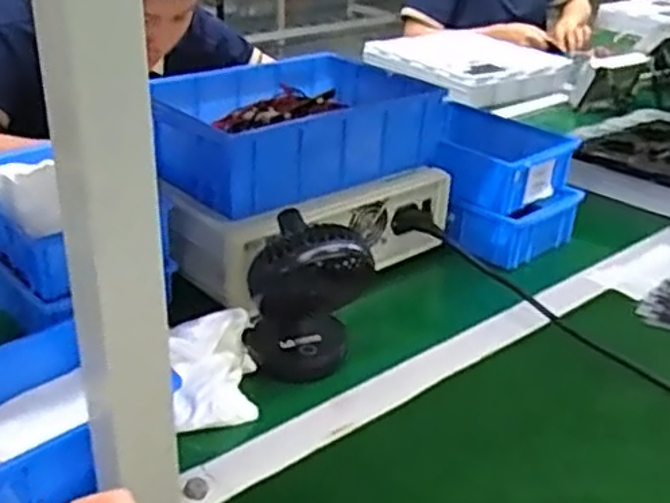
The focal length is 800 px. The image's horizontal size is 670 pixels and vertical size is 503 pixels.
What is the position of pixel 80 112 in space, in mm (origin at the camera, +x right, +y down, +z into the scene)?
(-122, -66, 383)

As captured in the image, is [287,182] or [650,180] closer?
[287,182]

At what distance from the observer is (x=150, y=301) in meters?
0.45

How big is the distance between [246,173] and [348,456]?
0.28 metres

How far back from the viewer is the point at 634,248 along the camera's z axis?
35.78 inches

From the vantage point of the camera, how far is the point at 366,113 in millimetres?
791

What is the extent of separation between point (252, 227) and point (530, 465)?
12.19 inches

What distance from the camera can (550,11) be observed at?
2157 mm

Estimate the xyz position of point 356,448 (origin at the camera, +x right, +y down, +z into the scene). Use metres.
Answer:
(0.016, 0.147, 0.600)

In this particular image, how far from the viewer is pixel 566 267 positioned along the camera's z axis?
91.5 centimetres

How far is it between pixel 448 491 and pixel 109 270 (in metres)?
0.29

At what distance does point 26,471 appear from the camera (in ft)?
1.65

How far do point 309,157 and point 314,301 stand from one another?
16.5 cm

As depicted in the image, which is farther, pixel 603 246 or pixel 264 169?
pixel 603 246

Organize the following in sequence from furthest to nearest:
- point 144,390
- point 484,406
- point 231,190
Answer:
point 231,190 → point 484,406 → point 144,390

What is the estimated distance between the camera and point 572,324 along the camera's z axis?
76.6 cm

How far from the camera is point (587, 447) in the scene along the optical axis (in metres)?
0.61

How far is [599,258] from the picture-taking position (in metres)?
0.93

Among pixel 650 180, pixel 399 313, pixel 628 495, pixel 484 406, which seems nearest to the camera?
pixel 628 495

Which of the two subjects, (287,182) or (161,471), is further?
(287,182)

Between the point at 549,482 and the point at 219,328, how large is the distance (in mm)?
283

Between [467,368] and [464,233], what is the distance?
0.23 metres

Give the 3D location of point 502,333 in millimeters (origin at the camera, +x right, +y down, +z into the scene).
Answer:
(153, 75, 736)
